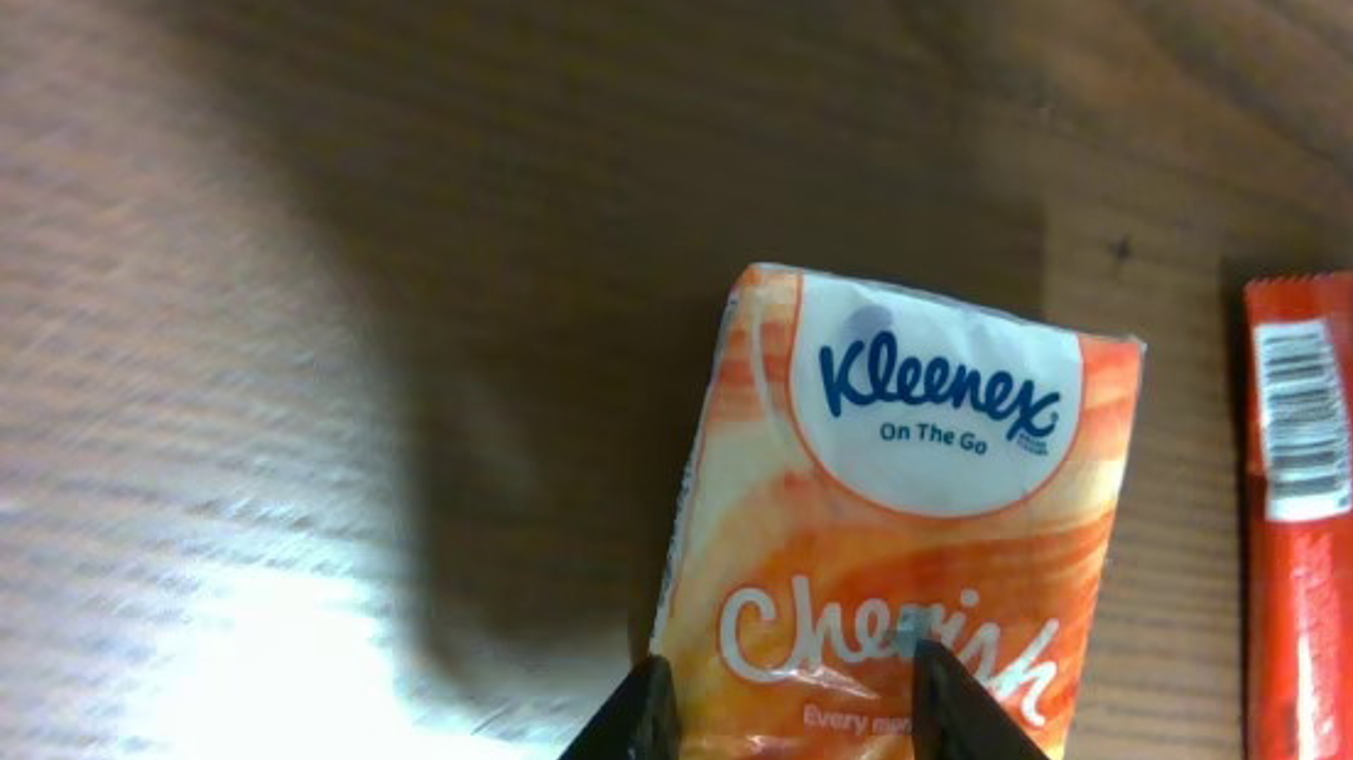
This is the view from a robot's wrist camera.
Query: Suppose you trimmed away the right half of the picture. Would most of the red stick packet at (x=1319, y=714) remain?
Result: no
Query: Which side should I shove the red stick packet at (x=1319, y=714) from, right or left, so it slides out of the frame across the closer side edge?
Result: left
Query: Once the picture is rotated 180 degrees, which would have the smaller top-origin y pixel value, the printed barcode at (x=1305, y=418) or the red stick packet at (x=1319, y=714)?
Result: the red stick packet
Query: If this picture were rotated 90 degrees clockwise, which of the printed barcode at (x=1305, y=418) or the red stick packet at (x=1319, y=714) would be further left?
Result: the red stick packet
